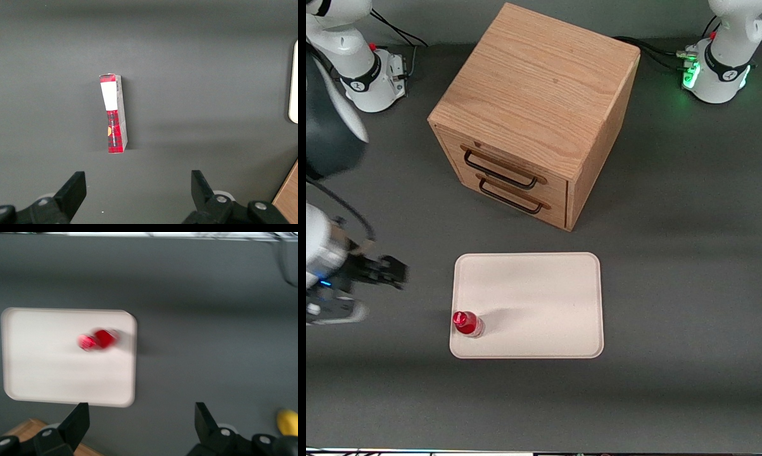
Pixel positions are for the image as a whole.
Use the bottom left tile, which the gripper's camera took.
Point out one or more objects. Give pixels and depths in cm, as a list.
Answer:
- tray (46, 367): 51.2 cm
- bottle (98, 340): 44.0 cm

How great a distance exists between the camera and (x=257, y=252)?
0.461 m

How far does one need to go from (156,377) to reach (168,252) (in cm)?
33.8

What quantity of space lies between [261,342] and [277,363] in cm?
7.2

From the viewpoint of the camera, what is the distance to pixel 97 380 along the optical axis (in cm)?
50.9

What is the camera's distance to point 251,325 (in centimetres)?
47.7

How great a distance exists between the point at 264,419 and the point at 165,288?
0.450 m

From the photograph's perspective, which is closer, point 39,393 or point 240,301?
point 240,301

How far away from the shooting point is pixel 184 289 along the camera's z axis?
479 mm

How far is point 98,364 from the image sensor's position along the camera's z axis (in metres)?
0.506

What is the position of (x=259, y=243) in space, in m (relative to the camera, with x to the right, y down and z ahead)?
(0.280, -0.260, 0.459)

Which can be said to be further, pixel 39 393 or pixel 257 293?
pixel 39 393

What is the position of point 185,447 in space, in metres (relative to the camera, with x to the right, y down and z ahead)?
(0.100, 0.294, 0.508)

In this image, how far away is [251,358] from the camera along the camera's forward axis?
0.482 meters

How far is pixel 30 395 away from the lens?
521mm

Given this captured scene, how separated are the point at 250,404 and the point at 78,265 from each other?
608 mm

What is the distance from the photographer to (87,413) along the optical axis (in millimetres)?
139
